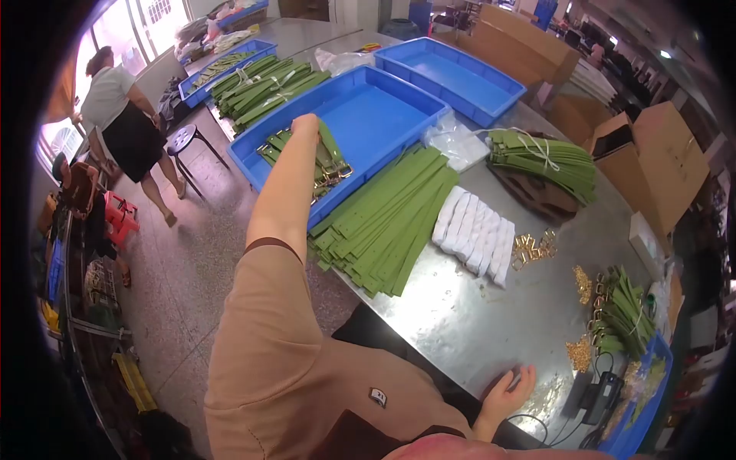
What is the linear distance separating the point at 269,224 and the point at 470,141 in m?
0.551

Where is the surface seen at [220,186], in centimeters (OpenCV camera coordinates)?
(-125.9, -31.2, 140.3)

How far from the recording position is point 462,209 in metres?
0.522

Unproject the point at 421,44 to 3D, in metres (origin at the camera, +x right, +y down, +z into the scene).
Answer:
(0.158, -0.885, 0.869)

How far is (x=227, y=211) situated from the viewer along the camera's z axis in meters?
1.391

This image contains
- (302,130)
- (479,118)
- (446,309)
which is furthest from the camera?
(479,118)

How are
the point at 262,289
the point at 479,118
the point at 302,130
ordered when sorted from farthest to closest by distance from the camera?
the point at 479,118 > the point at 302,130 > the point at 262,289

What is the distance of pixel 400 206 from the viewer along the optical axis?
1.666 feet

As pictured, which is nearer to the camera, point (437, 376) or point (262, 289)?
point (262, 289)

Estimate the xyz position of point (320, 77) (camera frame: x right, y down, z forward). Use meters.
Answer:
(-0.227, -0.502, 0.640)

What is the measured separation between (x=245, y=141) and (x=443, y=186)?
57.7 cm

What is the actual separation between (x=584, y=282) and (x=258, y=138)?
3.481 feet

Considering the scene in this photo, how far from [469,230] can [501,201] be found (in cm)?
19.6

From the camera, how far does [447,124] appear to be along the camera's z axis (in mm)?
608

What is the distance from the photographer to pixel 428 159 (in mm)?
563

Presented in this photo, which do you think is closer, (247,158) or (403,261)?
(403,261)

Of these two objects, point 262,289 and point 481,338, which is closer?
point 262,289

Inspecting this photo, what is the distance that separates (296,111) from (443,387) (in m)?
0.880

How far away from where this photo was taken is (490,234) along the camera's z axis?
500 mm

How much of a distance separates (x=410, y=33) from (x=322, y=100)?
1848mm

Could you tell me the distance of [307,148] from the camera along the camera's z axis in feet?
1.361

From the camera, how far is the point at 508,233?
503mm

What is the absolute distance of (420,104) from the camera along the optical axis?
2.174 feet
